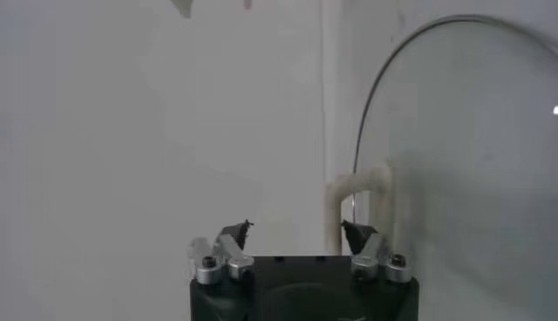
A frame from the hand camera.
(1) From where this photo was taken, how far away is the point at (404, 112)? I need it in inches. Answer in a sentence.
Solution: Looking through the camera, the point at (404, 112) is about 9.3 in away.
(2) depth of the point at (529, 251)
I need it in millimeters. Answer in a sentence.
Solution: The range from the camera to the point at (529, 251) is 131 mm.
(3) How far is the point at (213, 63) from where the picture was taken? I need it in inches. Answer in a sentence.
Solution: The point at (213, 63) is at a depth of 20.4 in.
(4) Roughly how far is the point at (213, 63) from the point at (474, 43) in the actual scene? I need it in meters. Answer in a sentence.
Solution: The segment joining the point at (213, 63) and the point at (474, 43) has a length of 0.442 m.
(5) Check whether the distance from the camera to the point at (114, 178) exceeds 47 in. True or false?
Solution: False.
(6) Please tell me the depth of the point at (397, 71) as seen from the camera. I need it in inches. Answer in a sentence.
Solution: Measured from the camera, the point at (397, 71) is 9.6 in away.
